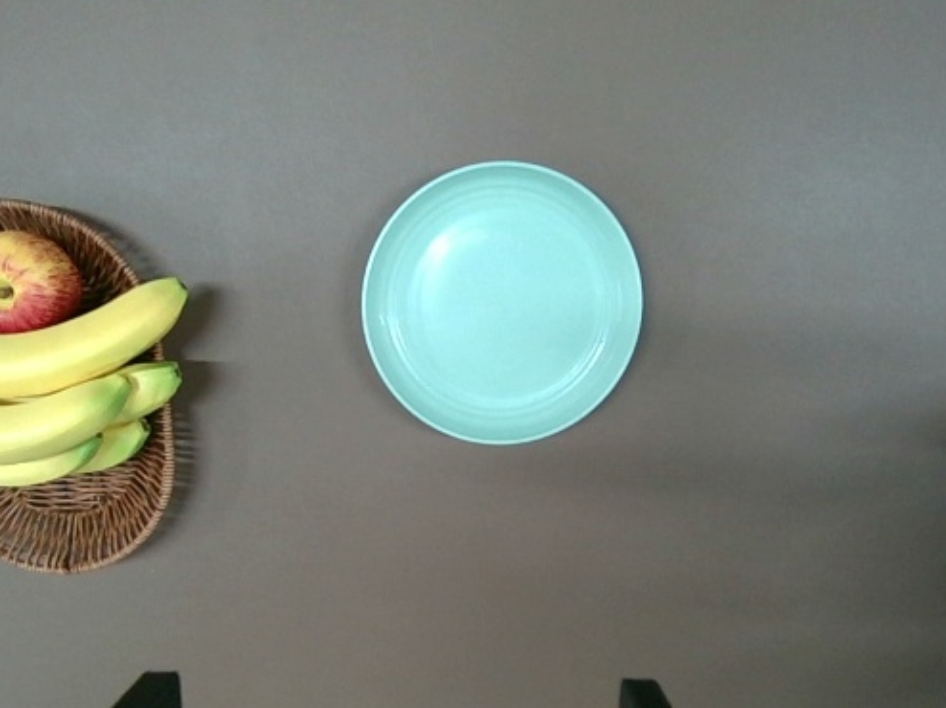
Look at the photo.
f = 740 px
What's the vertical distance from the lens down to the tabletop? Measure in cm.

56

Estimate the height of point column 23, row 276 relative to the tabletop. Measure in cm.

7

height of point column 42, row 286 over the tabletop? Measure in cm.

7

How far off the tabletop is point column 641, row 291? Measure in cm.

3

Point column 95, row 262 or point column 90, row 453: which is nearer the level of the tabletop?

point column 95, row 262

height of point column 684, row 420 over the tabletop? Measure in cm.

0

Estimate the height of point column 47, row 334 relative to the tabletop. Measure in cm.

8

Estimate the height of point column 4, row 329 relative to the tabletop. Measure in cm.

7

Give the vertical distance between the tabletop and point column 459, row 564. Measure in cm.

0

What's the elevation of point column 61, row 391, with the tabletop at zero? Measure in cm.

9

